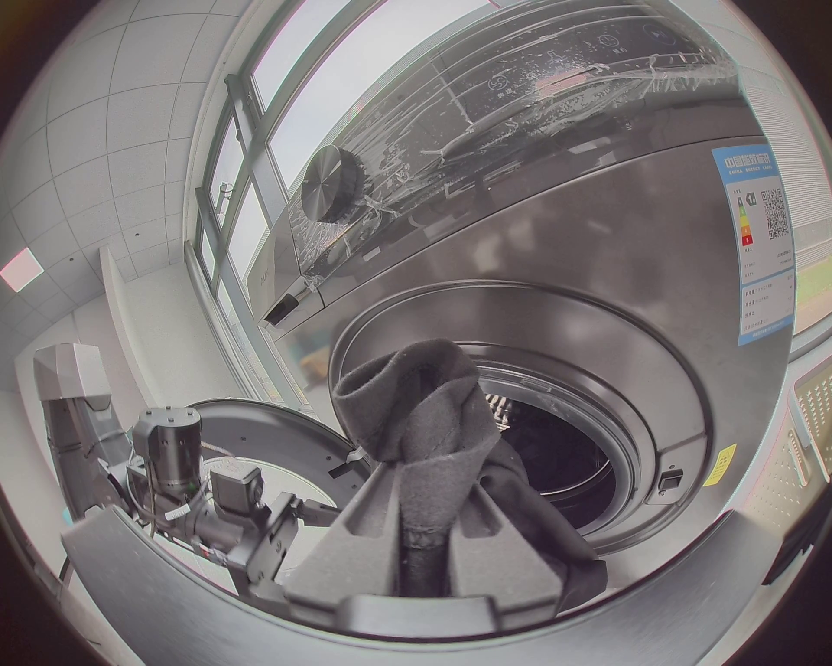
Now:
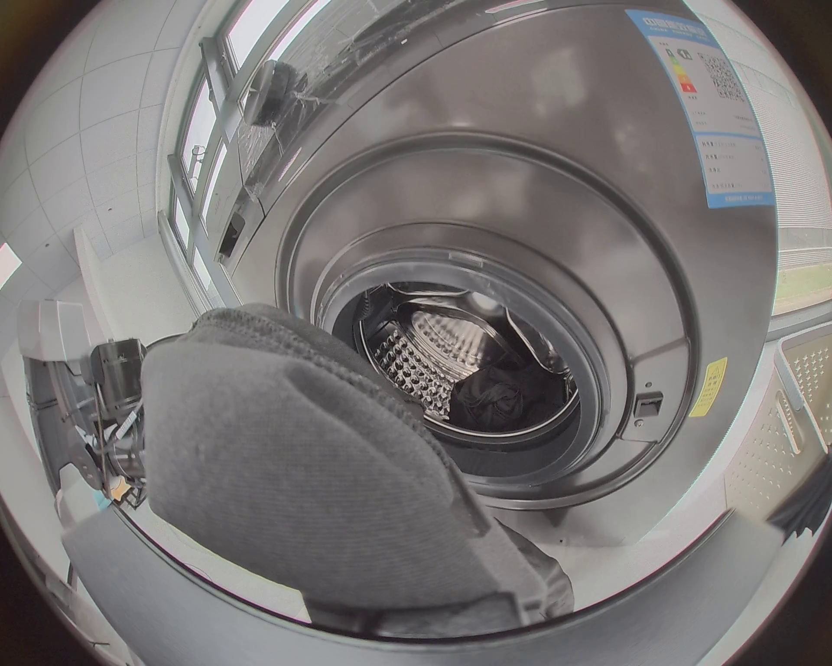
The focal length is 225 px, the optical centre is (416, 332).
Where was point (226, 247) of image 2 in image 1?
[273, 317]
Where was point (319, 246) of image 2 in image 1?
[380, 345]
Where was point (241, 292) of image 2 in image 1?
[284, 357]
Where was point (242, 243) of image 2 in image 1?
[292, 319]
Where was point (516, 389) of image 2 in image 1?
[550, 449]
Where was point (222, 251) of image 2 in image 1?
[268, 320]
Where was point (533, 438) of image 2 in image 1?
[568, 498]
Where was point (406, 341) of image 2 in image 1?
hidden
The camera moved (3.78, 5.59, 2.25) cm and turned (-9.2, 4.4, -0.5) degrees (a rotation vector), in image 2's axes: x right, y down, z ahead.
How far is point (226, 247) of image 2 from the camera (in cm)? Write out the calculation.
Match in image 1: (273, 317)
Lens distortion: too large to triangulate
Estimated depth ≈ 24.9 cm
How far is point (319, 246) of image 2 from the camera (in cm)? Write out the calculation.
Match in image 1: (380, 345)
Lens distortion: too large to triangulate
Estimated depth ≈ 18.7 cm
